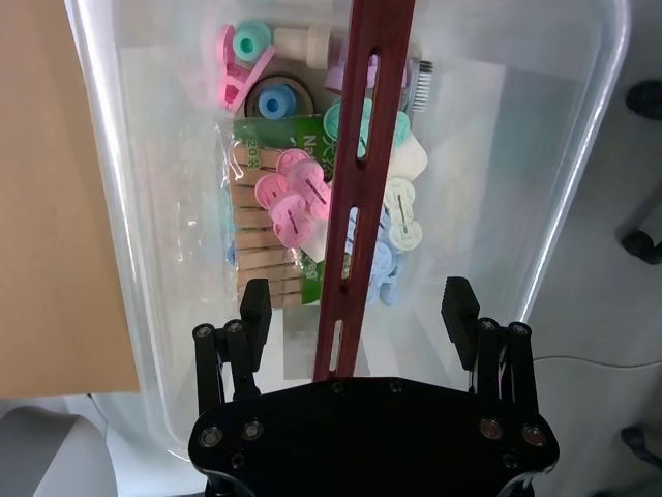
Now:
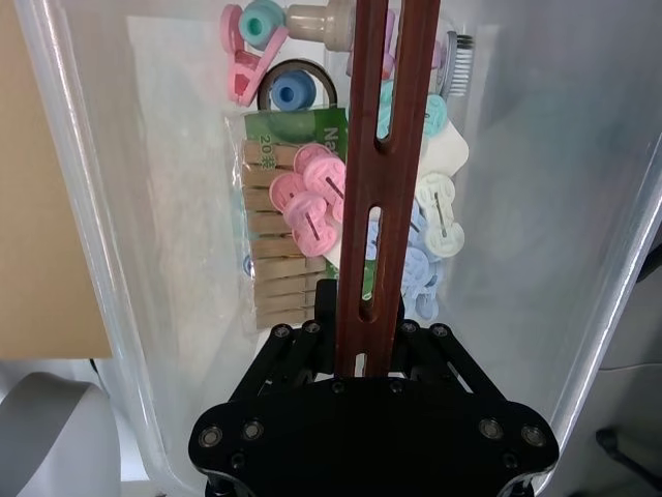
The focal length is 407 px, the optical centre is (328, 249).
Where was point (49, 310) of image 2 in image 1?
[24, 344]
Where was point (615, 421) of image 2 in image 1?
[642, 422]
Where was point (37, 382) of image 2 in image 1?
[23, 415]
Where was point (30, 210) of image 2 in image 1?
out of view
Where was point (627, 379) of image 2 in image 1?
[655, 379]
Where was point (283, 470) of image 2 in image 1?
on the gripper
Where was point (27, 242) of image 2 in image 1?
out of view
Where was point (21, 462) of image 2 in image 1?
out of view
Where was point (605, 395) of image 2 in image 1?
[631, 395]
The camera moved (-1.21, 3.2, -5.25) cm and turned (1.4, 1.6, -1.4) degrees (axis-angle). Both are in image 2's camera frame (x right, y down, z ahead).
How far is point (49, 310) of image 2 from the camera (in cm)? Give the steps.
Same point in image 1: (24, 344)
Lens distortion: small
Corrected for the turn = (24, 344) rotated by (-1.4, -1.6, 1.4) degrees = (2, 349)
Parallax in x = 2 - 49 = -47 px
Pixels from centre = 2 - 328 = -326 px
Depth = (focal length · move right - pixels from centre · move ahead) / parallax = (407 · (-1.21) - (-326) · (-5.25)) / (-47) = (-492.47 - 1711.5) / (-47) = -2203.97 / (-47) = 46.9 cm
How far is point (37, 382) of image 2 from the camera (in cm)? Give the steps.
Same point in image 1: (23, 415)
Lens distortion: small
Corrected for the turn = (23, 415) rotated by (-1.4, -1.6, 1.4) degrees = (-3, 423)
Parallax in y = 423 - 382 = 41 px
Pixels from centre = 423 - 249 = 174 px
Depth = (focal length · move down - pixels from centre · move ahead) / parallax = (407 · 3.2 - 174 · (-5.25)) / 41 = (1302.4 - (-913.5)) / 41 = 2215.9 / 41 = 54.0 cm
